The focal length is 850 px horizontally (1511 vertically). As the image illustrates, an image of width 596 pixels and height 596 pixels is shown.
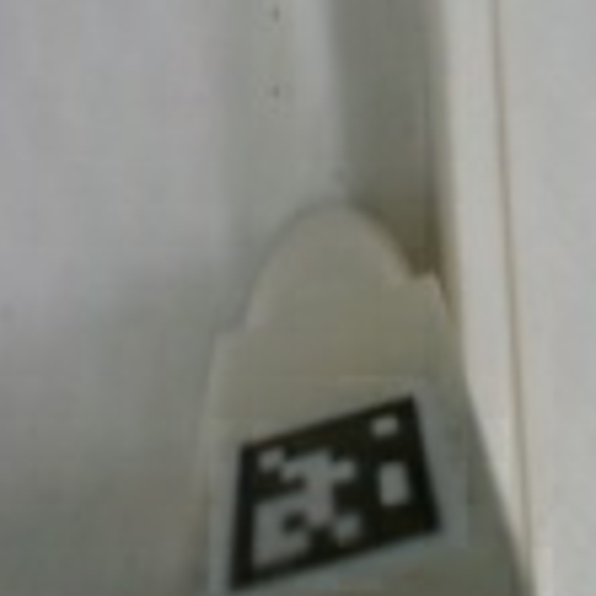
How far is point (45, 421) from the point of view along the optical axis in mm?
149

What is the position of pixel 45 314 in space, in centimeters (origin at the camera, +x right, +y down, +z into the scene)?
(-4.3, 0.2, 14.6)

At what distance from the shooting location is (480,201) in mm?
115

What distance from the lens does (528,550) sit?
0.123 m

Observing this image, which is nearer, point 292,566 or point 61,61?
point 292,566

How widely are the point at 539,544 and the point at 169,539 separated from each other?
66 mm

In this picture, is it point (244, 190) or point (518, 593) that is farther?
point (244, 190)

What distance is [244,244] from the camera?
0.473ft

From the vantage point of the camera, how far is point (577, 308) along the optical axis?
0.117 meters

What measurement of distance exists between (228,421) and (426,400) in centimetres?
2.2

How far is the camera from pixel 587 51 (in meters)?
0.111

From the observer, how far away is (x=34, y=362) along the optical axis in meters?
0.148

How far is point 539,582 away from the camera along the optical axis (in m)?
0.123

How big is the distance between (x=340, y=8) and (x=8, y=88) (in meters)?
0.054

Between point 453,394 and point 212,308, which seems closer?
point 453,394

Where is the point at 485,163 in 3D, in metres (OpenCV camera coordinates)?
(0.026, -0.010, 0.114)

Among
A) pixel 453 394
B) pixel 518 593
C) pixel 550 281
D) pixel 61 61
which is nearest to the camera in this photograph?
pixel 518 593

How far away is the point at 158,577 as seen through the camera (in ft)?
0.504

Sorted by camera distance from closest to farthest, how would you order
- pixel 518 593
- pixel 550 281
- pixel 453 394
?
1. pixel 518 593
2. pixel 453 394
3. pixel 550 281

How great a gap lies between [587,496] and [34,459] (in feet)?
0.304

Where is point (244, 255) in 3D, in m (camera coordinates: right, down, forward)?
(-0.009, -0.004, 0.144)

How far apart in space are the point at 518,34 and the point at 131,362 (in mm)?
73
